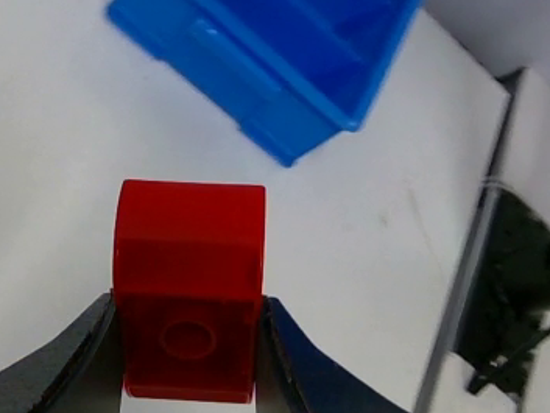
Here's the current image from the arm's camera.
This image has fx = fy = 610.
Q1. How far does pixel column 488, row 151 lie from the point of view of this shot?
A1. 67.0 centimeters, roughly.

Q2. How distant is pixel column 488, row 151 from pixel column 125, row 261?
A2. 60.4 centimeters or so.

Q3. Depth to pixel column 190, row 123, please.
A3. 46.4 centimeters, roughly.

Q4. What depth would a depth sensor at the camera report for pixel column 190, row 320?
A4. Roughly 13.3 centimeters.

